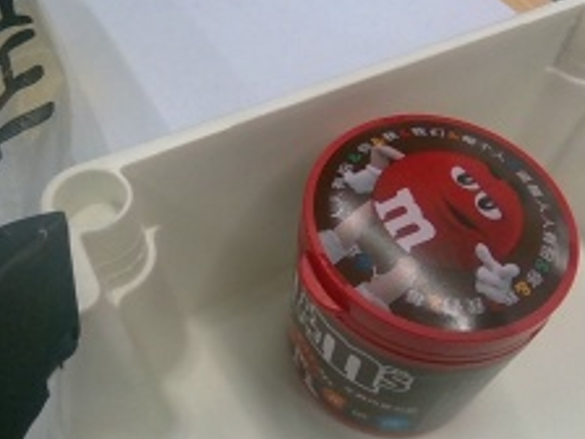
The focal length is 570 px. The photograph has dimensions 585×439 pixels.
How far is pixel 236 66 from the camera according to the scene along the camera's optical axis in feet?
0.892

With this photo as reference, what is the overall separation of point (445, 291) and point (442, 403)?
44 millimetres

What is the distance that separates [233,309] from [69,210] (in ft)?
0.274

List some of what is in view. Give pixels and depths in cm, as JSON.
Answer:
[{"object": "candy tub", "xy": [429, 267], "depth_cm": 12.2}]

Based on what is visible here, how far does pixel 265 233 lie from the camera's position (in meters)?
0.176

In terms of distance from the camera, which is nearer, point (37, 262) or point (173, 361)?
point (37, 262)

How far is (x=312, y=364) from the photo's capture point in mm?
160

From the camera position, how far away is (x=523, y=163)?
0.467 ft

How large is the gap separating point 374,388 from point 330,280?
0.037 meters

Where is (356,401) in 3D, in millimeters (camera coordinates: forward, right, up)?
(156, 17, -49)

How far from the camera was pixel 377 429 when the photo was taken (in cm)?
16.7

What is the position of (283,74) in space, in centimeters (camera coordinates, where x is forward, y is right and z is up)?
(27.2, -0.4, 7.0)

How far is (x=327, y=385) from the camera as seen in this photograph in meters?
0.160

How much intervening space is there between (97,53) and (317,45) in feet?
0.353

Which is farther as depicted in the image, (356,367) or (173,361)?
(173,361)

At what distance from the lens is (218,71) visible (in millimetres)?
268

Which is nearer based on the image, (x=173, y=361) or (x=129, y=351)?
(x=129, y=351)

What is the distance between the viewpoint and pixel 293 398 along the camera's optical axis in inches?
7.04
